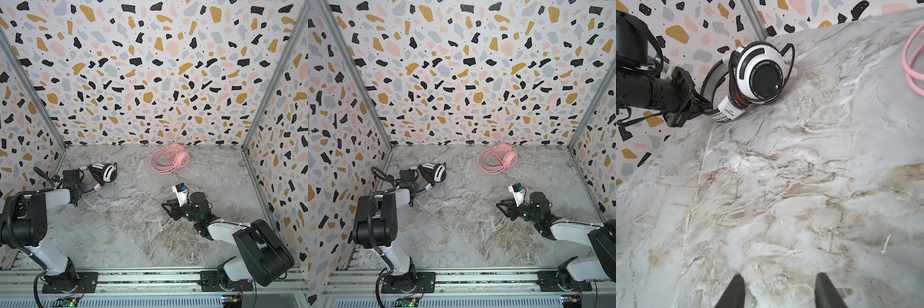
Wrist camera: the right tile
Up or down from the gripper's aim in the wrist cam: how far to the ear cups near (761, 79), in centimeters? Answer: Up 7.0 cm.
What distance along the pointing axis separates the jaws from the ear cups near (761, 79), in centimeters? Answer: ~32.1 cm.
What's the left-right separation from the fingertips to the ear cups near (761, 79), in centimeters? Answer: Left 2.8 cm.
